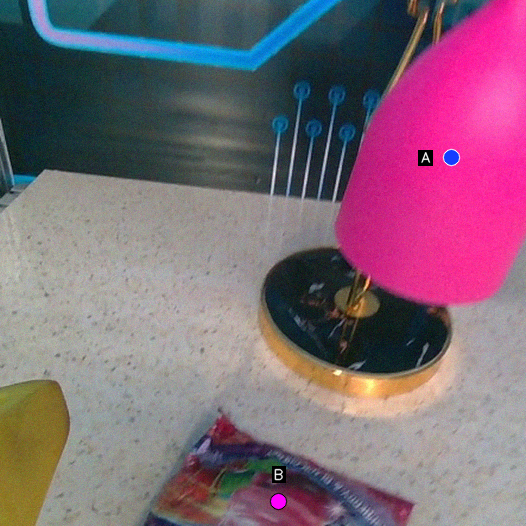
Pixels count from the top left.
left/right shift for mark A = Right: 0.06 m.
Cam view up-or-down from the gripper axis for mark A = Up.
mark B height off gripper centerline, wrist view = Down: 0.15 m.
